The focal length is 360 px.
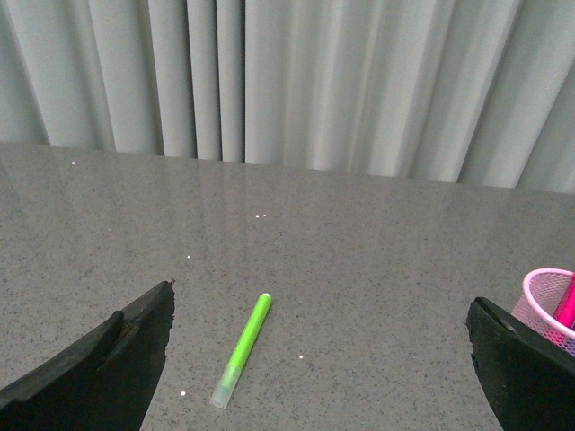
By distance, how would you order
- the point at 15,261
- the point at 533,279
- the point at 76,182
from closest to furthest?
1. the point at 533,279
2. the point at 15,261
3. the point at 76,182

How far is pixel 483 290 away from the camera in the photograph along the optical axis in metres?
0.445

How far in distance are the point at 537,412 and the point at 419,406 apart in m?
0.277

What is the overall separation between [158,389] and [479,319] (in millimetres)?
305

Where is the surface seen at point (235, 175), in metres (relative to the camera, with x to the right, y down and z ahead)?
(-0.098, -0.087, 0.686)

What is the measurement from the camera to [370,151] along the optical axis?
70.6cm

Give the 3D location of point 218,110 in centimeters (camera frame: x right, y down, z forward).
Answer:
(-12.9, -20.7, 67.2)

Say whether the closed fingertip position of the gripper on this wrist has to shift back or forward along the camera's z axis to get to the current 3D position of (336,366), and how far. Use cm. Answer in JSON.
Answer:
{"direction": "forward", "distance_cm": 24.4}

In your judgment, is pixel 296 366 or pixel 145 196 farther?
pixel 145 196

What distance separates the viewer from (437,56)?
1.973 feet

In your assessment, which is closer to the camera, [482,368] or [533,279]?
[482,368]

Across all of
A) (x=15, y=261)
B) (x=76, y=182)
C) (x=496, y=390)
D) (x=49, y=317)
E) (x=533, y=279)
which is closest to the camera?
(x=496, y=390)

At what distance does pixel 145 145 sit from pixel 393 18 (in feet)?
1.717

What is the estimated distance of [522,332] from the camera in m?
0.083

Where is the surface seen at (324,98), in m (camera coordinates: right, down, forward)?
(0.067, -0.219, 0.638)

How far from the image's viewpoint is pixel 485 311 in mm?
93

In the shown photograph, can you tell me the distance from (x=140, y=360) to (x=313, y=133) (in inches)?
25.24

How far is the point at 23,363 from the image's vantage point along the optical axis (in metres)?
0.334

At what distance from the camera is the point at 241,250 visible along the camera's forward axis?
49.2cm

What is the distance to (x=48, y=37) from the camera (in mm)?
643

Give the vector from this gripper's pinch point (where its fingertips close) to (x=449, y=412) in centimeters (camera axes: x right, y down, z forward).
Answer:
(13.4, 14.7, 21.0)

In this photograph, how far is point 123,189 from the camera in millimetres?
621

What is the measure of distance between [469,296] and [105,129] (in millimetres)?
735

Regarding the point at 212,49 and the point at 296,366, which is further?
the point at 212,49

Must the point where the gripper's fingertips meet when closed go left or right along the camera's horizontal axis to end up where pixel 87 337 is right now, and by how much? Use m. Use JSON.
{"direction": "left", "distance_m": 0.050}

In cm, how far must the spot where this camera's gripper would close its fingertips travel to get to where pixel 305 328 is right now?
29.7

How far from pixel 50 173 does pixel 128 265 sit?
1.136ft
